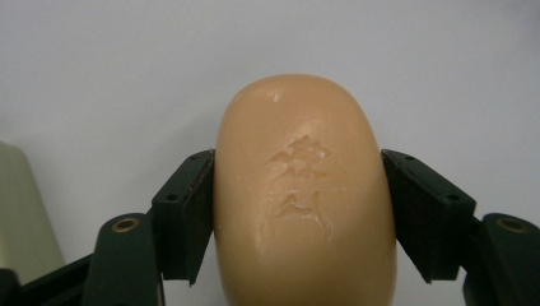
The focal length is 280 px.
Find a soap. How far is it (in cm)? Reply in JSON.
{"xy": [305, 231], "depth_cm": 7.2}
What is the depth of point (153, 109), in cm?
17.0
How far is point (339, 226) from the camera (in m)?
0.073
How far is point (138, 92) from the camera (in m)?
0.176
